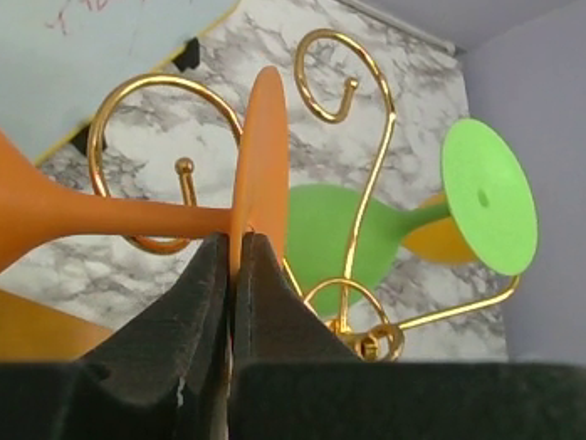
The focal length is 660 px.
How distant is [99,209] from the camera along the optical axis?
15.4 centimetres

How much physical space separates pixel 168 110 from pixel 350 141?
26.8 cm

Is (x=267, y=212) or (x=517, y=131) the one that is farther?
(x=517, y=131)

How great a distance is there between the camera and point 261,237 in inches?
5.52

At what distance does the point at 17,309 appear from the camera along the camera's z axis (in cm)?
46.6

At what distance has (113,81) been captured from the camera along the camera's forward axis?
0.537 meters

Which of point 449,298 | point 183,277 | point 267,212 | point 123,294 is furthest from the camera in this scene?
point 449,298

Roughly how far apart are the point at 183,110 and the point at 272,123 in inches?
19.34

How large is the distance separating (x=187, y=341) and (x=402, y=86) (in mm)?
878

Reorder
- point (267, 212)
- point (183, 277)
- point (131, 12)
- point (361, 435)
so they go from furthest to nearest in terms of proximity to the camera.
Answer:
point (131, 12)
point (267, 212)
point (183, 277)
point (361, 435)

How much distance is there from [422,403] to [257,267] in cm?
8.6

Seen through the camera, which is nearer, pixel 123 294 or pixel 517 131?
pixel 123 294

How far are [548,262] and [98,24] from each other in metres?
0.742

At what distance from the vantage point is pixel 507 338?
1.001 metres

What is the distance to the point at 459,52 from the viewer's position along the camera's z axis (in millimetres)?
1089

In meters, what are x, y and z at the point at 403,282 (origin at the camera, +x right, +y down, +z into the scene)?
(0.135, 0.076, 0.823)

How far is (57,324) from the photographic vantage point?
1.590 ft

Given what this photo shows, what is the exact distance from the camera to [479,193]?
1.015 feet

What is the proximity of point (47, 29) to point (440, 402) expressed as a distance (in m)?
0.448

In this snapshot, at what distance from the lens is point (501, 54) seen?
1.053 meters

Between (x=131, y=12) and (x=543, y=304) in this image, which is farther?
(x=543, y=304)

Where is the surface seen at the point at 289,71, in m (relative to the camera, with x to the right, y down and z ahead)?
(-0.004, -0.175, 0.764)

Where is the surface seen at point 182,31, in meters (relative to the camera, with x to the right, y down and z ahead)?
(-0.104, -0.176, 0.599)
